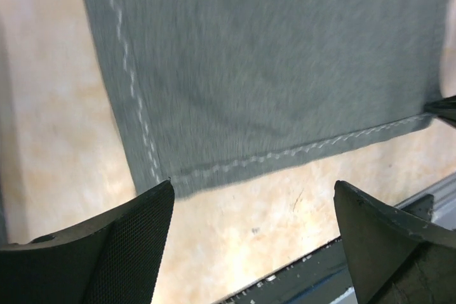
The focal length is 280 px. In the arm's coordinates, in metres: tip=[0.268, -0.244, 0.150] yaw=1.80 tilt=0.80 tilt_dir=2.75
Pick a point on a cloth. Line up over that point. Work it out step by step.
Cloth: at (258, 85)
Where the gripper would land: (180, 143)
Error right in the image ≈ 0.083 m
Error up in the image ≈ 0.053 m
Image right, in the arm's axes = (cos(yaw), sin(yaw)) = (cos(1.80), sin(1.80)) = (-0.227, 0.974)
Image up, in the arm's axes = (-sin(yaw), cos(yaw)) = (-0.974, -0.227)
Move = error right · image right + error up · image up = 0.083 · (-0.227, 0.974) + 0.053 · (-0.974, -0.227) = (-0.070, 0.069) m
New position = tip + move = (0.268, -0.244) + (-0.070, 0.069) = (0.198, -0.175) m
Length of the move = √((-0.070)² + 0.069²) = 0.098 m
Lined up before the move (within 0.02 m)? 0.098 ≥ 0.02, so no
